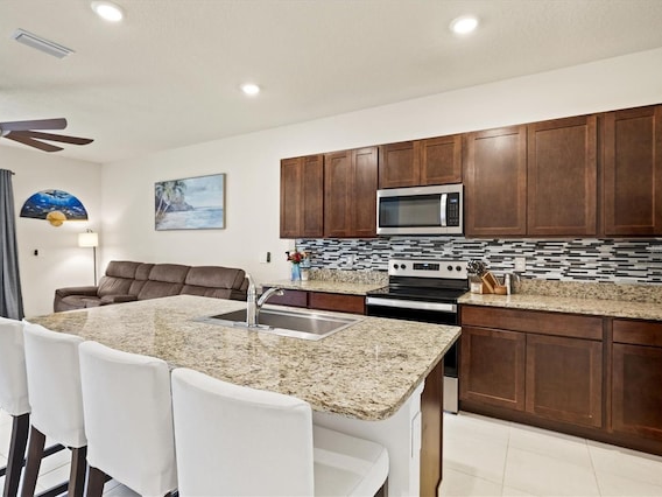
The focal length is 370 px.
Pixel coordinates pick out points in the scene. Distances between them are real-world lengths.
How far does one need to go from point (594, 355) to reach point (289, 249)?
9.37 ft

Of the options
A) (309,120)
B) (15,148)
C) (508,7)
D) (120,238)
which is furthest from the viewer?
(120,238)

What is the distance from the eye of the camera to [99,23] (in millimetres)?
2199

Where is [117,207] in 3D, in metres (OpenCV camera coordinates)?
(-3.52, -0.68, 5.90)

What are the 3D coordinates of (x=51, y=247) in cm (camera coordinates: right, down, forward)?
(-425, -1, 542)

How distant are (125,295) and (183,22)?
3.98 m

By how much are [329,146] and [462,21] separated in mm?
1878

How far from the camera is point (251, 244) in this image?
14.8 ft

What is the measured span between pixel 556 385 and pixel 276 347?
201 cm

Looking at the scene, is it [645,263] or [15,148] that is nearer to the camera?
[645,263]

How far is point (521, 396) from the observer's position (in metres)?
2.56

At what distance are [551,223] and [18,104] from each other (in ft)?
15.7

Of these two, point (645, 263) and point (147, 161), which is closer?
point (645, 263)

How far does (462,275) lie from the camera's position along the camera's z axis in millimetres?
3209

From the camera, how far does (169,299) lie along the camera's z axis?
2593mm

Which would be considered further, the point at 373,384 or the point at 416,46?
the point at 416,46

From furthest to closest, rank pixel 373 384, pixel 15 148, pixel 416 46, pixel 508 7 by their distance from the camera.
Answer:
pixel 15 148 → pixel 416 46 → pixel 508 7 → pixel 373 384

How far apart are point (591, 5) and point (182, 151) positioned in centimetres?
468

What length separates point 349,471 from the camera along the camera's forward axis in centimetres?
110

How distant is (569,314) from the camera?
2406 millimetres

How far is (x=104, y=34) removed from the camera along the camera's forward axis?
7.59ft

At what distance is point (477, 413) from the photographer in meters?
2.78

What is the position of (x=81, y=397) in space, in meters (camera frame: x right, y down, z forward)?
(-0.95, 0.56, 1.36)
